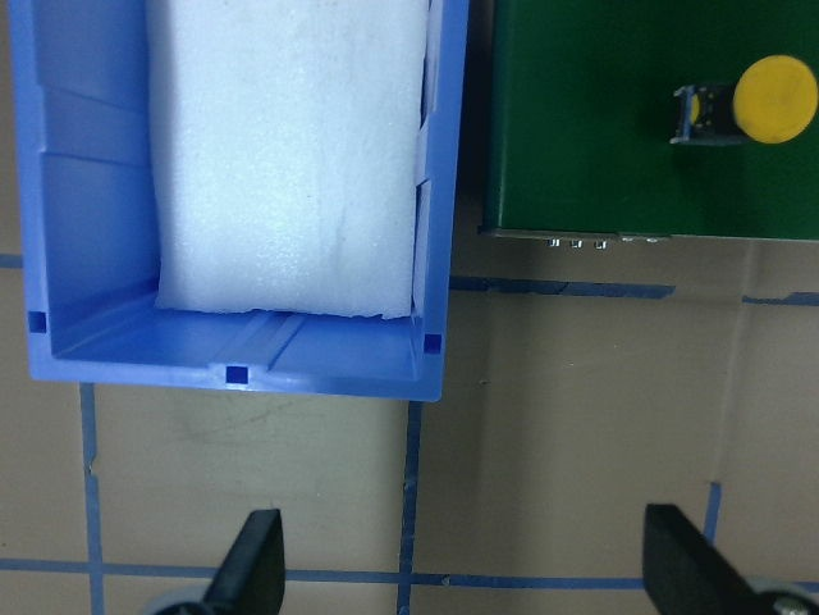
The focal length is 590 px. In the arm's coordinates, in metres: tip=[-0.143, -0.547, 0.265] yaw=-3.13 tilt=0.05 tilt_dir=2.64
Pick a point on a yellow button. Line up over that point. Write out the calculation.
Yellow button: at (777, 92)
Where the gripper would land: (428, 388)
Offset right in the picture ≈ 0.165 m
Offset up in the picture ≈ 0.137 m
Picture right, in the arm's axes = (cos(yaw), sin(yaw)) = (cos(-3.13), sin(-3.13)) = (-1.000, -0.012)
Picture up, in the arm's axes = (-sin(yaw), cos(yaw)) = (0.012, -1.000)
Move = offset right × picture right + offset up × picture up = 0.165 × (-1.000, -0.012) + 0.137 × (0.012, -1.000) = (-0.163, -0.139) m
Target = tip + move = (-0.143, -0.547) + (-0.163, -0.139) = (-0.306, -0.686) m
Distance to move = √((-0.163)² + (-0.139)²) = 0.214 m
Lined up already (within 0.02 m)? 0.214 ≥ 0.02, so no
